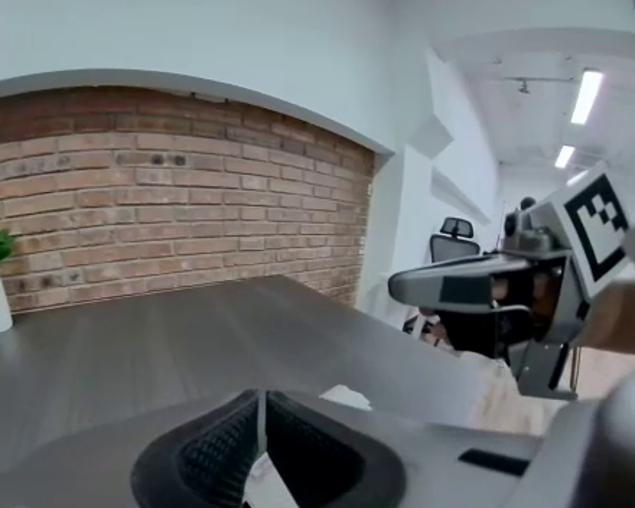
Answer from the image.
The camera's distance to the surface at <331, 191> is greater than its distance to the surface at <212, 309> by 56 cm.
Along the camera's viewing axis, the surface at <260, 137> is 79 cm out.
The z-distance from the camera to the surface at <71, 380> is 18 cm.
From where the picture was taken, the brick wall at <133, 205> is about 51 cm away.
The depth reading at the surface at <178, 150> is 58 cm.
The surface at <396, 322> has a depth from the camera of 151 cm.
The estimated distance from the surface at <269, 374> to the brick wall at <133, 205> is 62 cm.
